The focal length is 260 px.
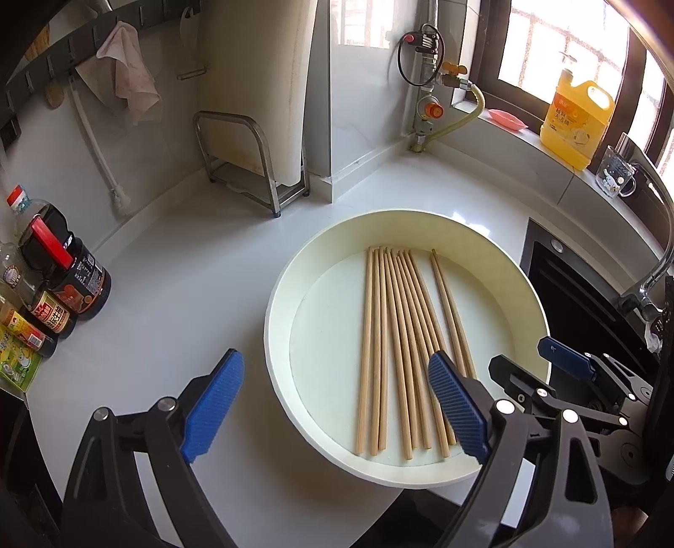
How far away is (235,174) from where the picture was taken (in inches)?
17.48

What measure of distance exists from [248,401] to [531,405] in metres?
0.255

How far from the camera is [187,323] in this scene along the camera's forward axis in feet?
0.971

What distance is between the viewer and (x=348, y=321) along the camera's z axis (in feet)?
0.899

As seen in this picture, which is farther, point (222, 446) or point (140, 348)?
point (140, 348)

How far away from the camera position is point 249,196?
0.413m

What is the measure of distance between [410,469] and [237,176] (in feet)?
1.697

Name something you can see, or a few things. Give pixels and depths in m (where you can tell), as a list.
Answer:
- metal rack [252,165]: 0.351 m
- yellow detergent jug [577,113]

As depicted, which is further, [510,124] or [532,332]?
[510,124]

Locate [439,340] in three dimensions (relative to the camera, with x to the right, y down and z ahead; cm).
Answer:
(11.0, 6.2, 25.7)

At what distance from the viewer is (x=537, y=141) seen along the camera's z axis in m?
0.385

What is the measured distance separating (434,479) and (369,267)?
0.238 metres

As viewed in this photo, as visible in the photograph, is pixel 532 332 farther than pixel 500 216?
No

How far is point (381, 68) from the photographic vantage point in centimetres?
31.7

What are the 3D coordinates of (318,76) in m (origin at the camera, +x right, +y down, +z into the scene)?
(-0.024, -0.276, 0.266)

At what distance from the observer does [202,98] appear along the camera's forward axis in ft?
1.073

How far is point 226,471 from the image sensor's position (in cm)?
19.8
